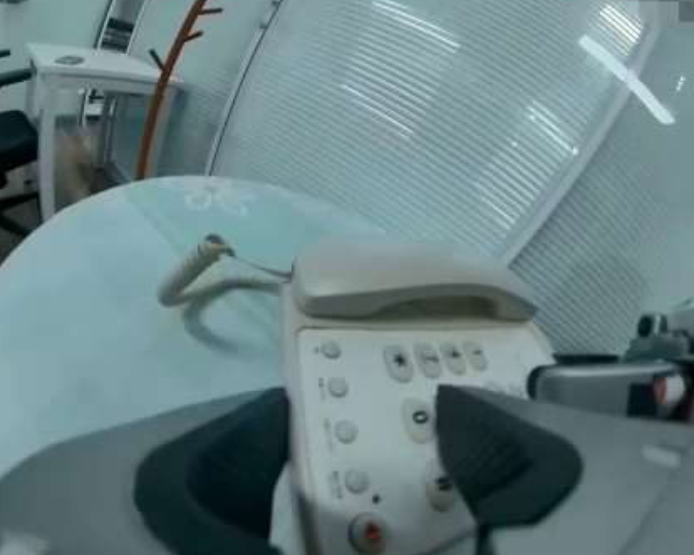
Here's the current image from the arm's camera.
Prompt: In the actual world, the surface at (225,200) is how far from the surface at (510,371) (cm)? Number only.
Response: 41.1

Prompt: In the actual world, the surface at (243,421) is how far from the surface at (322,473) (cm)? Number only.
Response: 3.8

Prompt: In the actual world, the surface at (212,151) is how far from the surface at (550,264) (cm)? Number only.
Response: 127.3

